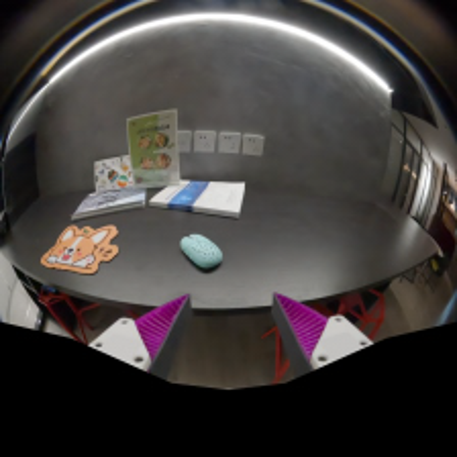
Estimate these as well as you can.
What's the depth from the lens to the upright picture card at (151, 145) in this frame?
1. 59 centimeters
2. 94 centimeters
1
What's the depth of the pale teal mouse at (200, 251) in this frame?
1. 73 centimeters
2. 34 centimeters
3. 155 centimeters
2
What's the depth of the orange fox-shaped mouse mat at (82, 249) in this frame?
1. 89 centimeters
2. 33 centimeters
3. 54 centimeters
2
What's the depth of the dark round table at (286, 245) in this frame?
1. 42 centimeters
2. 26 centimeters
1
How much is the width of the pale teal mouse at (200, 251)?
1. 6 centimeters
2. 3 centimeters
1
